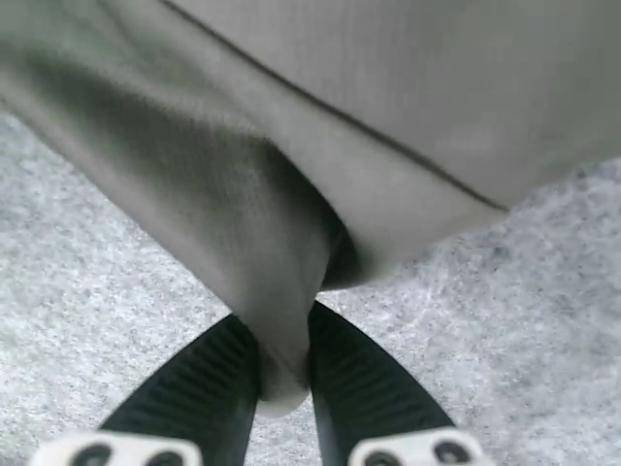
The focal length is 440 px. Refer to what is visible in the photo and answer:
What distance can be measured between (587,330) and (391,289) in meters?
0.065

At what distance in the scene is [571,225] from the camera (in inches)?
4.84

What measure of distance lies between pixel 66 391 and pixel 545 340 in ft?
0.632

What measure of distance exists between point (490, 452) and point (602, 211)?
0.388 ft

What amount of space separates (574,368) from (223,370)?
124mm

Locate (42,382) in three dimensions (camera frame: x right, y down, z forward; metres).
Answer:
(-0.119, 0.064, 0.188)

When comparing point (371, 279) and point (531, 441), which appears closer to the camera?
point (371, 279)

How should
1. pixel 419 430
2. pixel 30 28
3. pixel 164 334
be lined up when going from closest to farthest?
1. pixel 419 430
2. pixel 30 28
3. pixel 164 334

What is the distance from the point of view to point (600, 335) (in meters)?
0.143

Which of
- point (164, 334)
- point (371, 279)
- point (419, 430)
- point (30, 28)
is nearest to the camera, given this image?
point (419, 430)

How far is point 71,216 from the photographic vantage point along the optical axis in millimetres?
137

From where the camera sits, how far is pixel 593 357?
0.489 feet

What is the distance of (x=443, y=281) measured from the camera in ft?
0.451

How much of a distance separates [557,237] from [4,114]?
0.157m

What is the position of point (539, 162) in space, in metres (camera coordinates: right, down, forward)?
(0.053, -0.017, 0.106)

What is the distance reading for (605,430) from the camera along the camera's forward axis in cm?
17.0

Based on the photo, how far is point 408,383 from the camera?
0.093 meters

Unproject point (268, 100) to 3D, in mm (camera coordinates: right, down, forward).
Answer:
(-12, -32, 105)

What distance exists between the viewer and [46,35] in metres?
0.102

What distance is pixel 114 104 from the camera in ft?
0.354

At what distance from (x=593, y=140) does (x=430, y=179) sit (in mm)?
38

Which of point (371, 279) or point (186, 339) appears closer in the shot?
point (371, 279)
